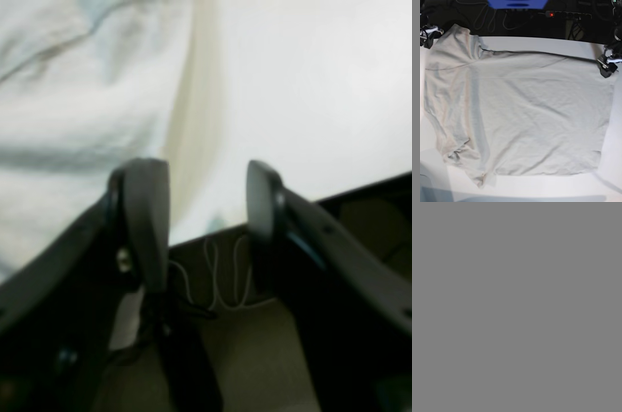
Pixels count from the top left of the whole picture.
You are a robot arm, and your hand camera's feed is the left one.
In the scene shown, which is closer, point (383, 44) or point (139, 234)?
point (139, 234)

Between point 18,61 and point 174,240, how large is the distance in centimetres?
11.3

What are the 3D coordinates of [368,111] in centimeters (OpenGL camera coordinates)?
(6.9, 4.0, -13.2)

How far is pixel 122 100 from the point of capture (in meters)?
0.14

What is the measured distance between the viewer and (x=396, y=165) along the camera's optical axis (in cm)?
13.0

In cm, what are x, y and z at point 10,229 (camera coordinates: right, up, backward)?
(-9.0, -1.1, -14.4)

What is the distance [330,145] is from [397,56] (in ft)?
0.15

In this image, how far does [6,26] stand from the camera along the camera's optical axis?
151 mm

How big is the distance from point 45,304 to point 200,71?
0.383 ft

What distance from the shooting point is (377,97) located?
0.433ft

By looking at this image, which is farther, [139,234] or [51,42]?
[51,42]

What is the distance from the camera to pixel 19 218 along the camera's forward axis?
14.5cm

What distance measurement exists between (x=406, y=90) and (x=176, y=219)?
0.11m

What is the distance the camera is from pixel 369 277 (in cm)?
6.4

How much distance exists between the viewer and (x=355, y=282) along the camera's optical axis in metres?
0.06

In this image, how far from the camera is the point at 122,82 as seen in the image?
140 millimetres
